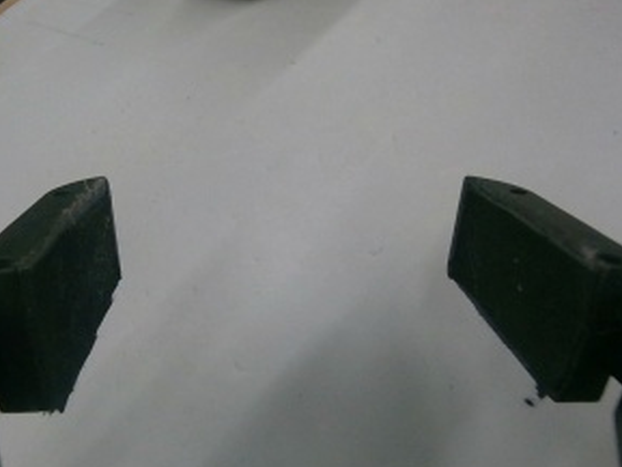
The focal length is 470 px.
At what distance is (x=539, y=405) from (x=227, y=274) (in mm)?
90

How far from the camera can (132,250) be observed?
164 mm

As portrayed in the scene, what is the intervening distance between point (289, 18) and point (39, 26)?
0.20 metres

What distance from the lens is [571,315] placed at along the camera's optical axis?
3.06 inches

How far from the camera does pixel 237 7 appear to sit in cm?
25.4

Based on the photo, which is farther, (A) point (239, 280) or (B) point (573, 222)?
(A) point (239, 280)

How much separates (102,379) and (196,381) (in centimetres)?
3.2

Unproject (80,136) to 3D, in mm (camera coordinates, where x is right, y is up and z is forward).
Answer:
(-112, 47, 216)

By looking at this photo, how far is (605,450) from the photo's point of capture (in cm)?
10.1

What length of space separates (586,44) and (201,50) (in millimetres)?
167

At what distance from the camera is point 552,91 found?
0.16 meters

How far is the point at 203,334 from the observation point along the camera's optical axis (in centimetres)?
13.7

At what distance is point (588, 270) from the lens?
0.07m

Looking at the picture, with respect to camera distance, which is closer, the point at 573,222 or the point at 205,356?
the point at 573,222

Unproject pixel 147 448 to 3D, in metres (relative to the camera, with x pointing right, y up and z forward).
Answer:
(-0.044, -0.057, 0.120)

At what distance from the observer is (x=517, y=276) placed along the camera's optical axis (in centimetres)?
8.9

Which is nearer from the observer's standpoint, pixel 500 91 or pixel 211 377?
pixel 211 377

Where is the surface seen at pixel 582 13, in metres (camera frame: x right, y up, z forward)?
(0.099, 0.081, 0.184)

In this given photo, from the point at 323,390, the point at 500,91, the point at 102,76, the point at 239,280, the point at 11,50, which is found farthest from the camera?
the point at 11,50

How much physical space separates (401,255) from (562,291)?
0.202 feet

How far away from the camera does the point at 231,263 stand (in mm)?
151

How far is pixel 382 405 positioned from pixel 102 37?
10.67 inches

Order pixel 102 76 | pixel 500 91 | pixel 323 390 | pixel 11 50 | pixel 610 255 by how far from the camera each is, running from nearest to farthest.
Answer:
pixel 610 255
pixel 323 390
pixel 500 91
pixel 102 76
pixel 11 50
